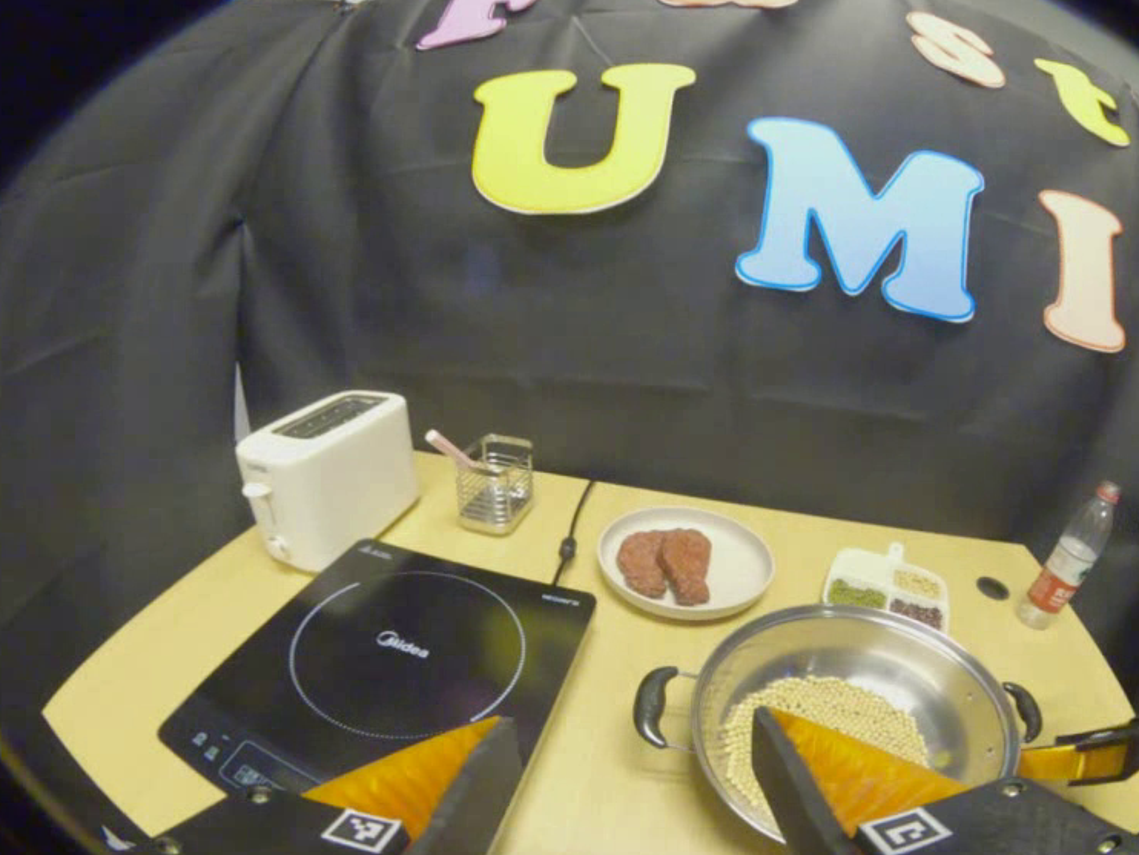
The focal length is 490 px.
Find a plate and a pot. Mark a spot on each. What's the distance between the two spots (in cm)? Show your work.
Plate: at (739, 553), depth ≈ 65.4 cm
Pot: at (861, 645), depth ≈ 44.8 cm
Difference in the image plane ≈ 12.7 cm
Depth difference = 65.4 − 44.8 = 20.6 cm
Distance = √(difference in the image plane² + depth difference²) = √(12.7² + 20.6²) = 24.2 cm
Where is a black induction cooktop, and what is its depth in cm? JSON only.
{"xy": [418, 645], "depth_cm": 38.6}
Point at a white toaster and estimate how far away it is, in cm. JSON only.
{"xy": [329, 461], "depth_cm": 48.7}
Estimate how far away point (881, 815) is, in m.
0.076
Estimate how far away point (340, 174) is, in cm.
61.4
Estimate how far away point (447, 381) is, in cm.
80.4
